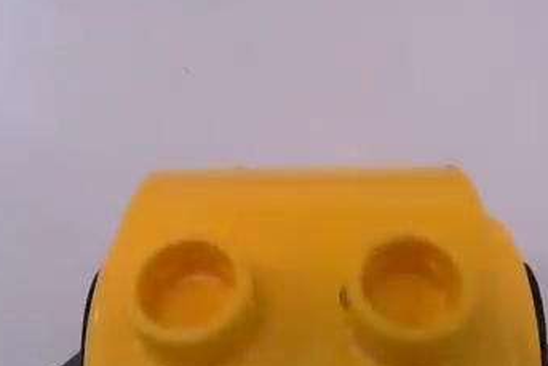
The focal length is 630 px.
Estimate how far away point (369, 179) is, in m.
0.082
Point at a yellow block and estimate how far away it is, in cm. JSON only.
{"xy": [315, 352], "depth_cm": 6.6}
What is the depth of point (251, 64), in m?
0.152
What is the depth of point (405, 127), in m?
0.137
